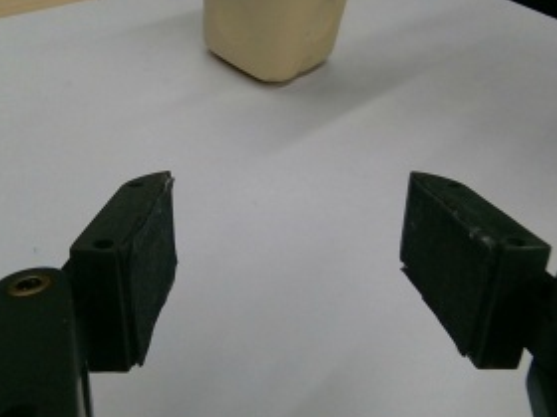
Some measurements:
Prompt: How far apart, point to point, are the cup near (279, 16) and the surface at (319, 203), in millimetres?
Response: 122

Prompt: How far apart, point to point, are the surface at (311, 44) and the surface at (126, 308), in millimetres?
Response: 267

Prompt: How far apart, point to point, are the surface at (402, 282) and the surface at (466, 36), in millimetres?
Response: 311

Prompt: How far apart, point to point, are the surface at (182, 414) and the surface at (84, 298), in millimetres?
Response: 104

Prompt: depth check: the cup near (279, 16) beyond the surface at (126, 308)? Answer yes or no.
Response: yes

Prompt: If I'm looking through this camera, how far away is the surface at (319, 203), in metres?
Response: 0.240

